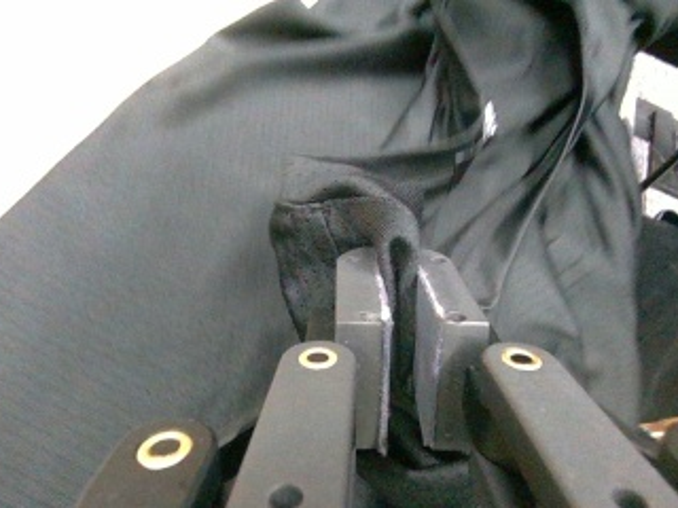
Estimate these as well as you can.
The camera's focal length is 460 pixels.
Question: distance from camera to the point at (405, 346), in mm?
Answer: 96

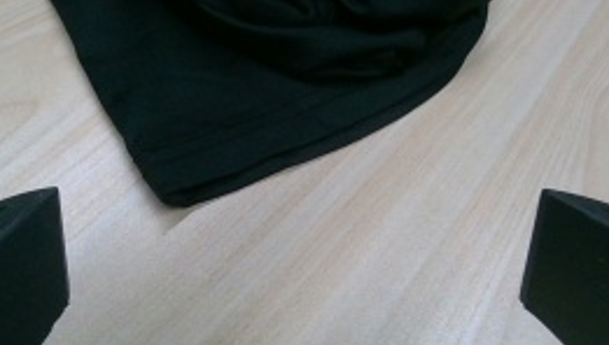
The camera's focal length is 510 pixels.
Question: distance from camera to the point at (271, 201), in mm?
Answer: 167

